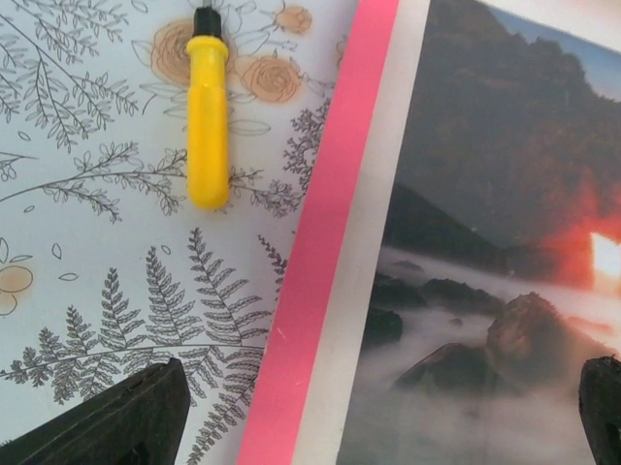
(1) Tell me the sideways distance I'd have to cover to line up with the yellow-handled screwdriver at x=207, y=111.
Solution: Left: 78 mm
(2) Give the along-axis distance from the fingertip plane to the yellow-handled screwdriver at x=207, y=111.
Solution: About 119 mm
(3) Would the jaws have to travel up or down in the wrist-cam image to be aimed directly at the yellow-handled screwdriver at x=207, y=111?
Solution: Up
